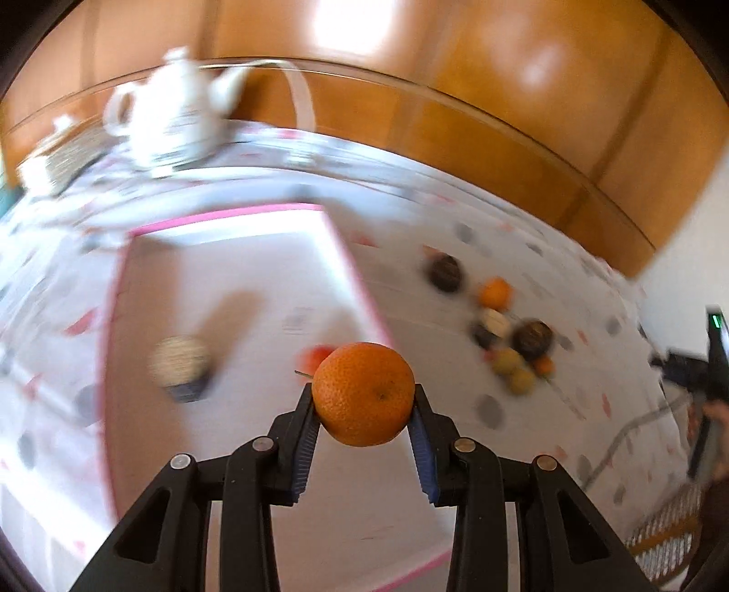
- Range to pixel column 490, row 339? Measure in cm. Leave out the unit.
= 23.6
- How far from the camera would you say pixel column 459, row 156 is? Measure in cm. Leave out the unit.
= 40.2
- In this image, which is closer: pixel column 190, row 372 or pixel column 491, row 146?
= pixel column 190, row 372
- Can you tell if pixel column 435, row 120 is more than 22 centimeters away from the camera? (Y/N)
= Y.
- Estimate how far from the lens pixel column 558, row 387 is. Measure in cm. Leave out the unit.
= 24.8
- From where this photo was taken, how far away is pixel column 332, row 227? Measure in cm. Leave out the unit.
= 24.0
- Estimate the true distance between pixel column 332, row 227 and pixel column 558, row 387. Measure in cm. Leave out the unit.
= 29.1
